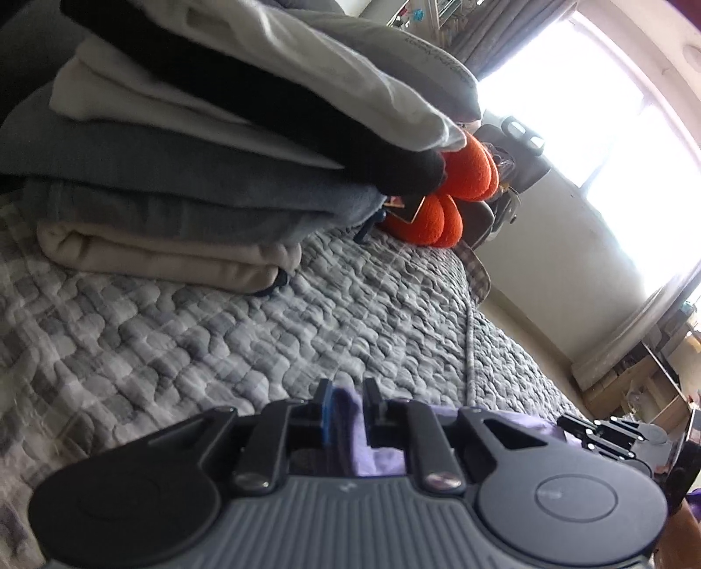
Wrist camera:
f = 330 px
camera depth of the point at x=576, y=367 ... 212.7 cm
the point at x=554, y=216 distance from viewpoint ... 191.2 cm
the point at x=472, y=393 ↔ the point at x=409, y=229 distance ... 30.2 cm
